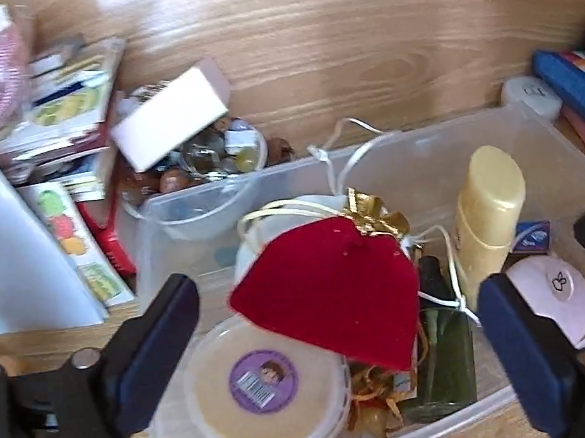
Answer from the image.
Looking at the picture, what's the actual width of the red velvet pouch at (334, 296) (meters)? about 0.070 meters
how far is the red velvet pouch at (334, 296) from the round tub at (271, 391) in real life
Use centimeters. about 4.7 centimeters
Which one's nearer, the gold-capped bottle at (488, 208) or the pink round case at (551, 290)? the gold-capped bottle
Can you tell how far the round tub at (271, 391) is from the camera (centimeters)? about 13.2 centimeters
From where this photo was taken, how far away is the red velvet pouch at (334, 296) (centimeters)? about 15.3 centimeters
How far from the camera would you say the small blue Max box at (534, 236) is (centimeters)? about 22.6 centimeters
